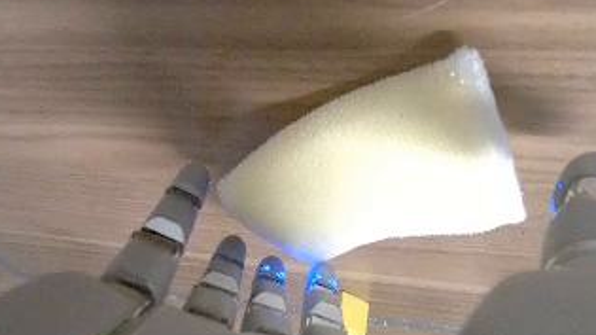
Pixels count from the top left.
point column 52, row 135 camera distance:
21 cm
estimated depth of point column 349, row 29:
14 cm
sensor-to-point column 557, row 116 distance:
14 cm
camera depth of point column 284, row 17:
14 cm
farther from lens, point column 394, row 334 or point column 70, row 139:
point column 394, row 334
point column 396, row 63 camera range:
14 cm
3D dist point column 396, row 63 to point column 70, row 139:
16 cm
